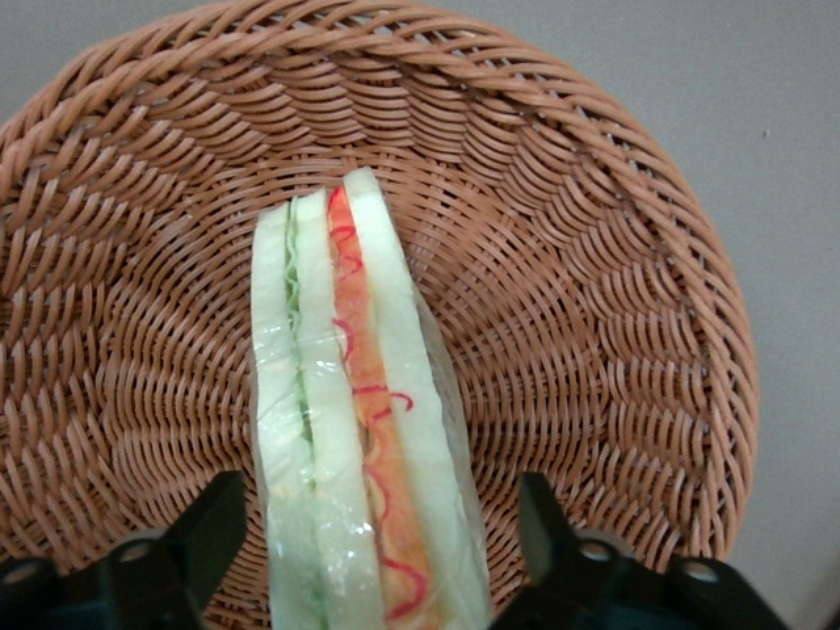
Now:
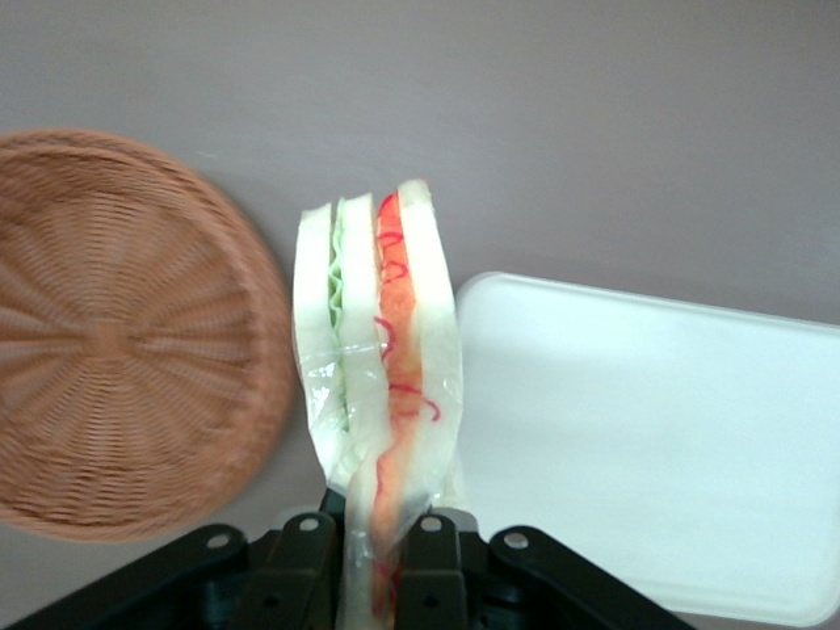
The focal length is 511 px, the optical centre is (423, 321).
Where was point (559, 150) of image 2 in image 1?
out of view
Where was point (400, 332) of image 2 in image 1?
moved
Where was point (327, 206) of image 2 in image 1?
moved
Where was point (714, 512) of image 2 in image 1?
out of view
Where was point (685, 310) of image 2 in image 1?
out of view
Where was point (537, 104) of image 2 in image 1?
out of view
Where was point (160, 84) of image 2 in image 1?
out of view
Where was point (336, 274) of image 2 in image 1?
moved
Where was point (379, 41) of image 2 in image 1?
out of view
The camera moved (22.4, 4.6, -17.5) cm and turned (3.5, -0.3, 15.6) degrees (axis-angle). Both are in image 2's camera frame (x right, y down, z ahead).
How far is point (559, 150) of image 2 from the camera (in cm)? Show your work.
Same point in image 1: out of view, so can't triangulate
Depth by eye ~ 39.6 cm
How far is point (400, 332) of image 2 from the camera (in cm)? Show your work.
Same point in image 1: it moved, so can't triangulate
Depth by eye ~ 15.6 cm
